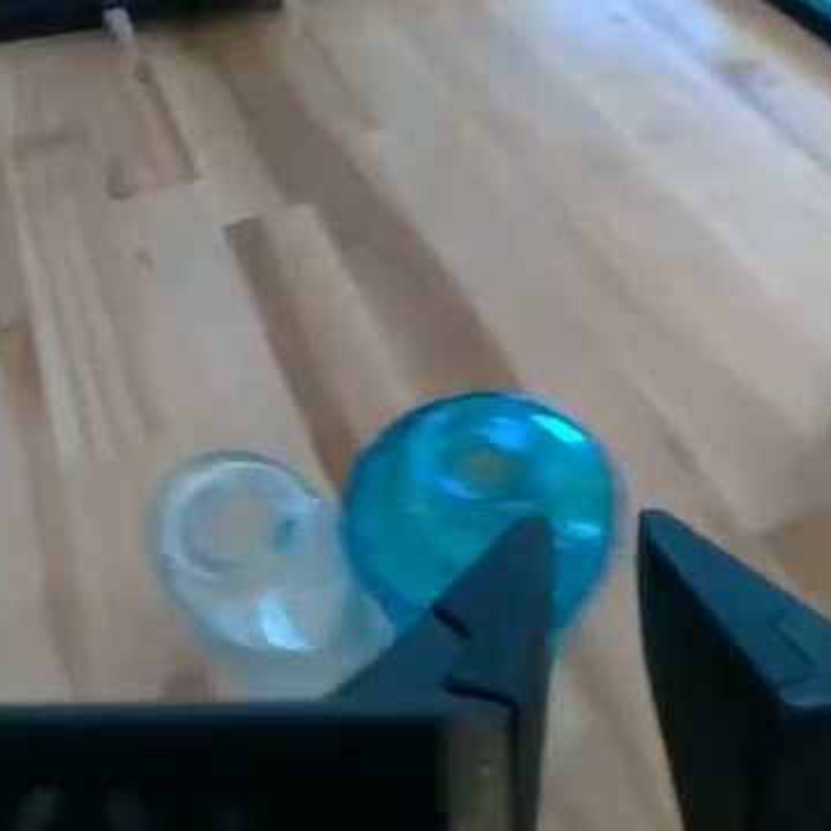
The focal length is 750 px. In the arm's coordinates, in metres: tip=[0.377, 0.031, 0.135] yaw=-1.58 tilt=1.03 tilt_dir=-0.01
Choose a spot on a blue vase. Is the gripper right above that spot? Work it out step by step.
Blue vase: at (476, 499)
Going straight down, the gripper lands at: (549, 782)
Gap right in the image ≈ -0.020 m
Gap up in the image ≈ 0.041 m
Image right, in the arm's axes = (cos(yaw), sin(yaw)) = (cos(-1.58), sin(-1.58)) = (-0.009, -1.000)
Image up, in the arm's axes = (-sin(yaw), cos(yaw)) = (1.000, -0.009)
Move = gap right × image right + gap up × image up = -0.020 × (-0.009, -1.000) + 0.041 × (1.000, -0.009) = (0.041, 0.020) m
Goal = tip + move = (0.377, 0.031) + (0.041, 0.020) = (0.418, 0.051) m
Length of the move = √(0.041² + 0.020²) = 0.046 m
Lined up (within 0.02 m)? 0.046 ≥ 0.02, so no
